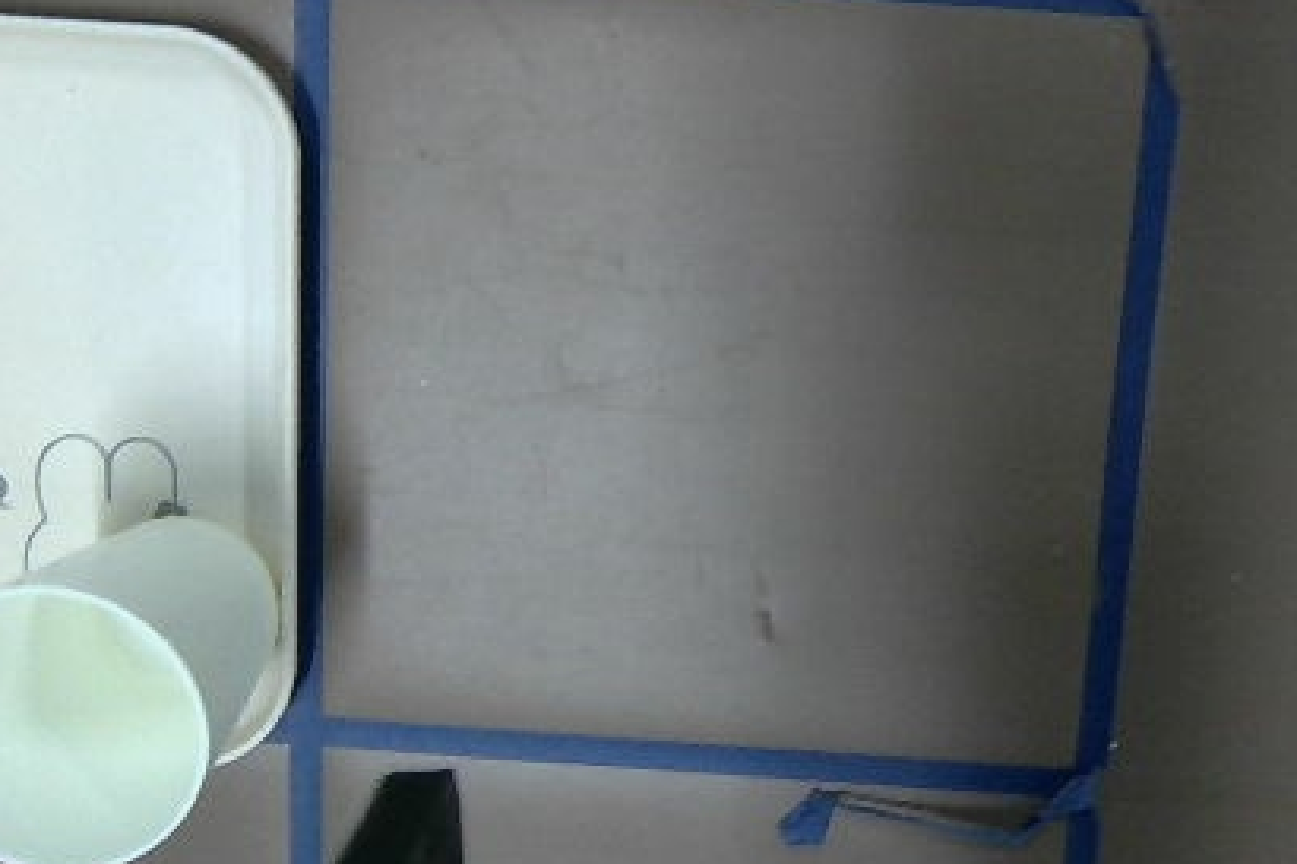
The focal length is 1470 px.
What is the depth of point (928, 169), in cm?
41.8
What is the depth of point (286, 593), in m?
0.43
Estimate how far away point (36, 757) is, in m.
0.40
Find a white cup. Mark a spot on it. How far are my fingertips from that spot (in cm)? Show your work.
Where the fingertips would meet: at (921, 798), depth ≈ 16.0 cm
White cup: at (74, 701), depth ≈ 42.2 cm
Forward = object depth − fingertip depth = 42.2 − 16.0 = 26.2 cm
Right of the fingertips ≈ -22.4 cm
Down from the fingertips ≈ 6.6 cm
Distance = √(forward² + right² + down²) = √(26.2² + (-22.4)² + 6.6²) = 35.1 cm
